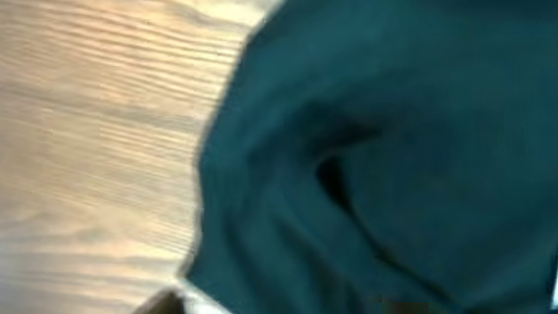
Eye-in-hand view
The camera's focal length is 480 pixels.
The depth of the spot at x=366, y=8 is 10 in.
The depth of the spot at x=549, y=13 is 9 in.
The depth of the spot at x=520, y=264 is 10 in.
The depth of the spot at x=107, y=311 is 14 in.
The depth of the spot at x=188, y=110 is 11 in.
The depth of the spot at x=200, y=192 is 12 in.
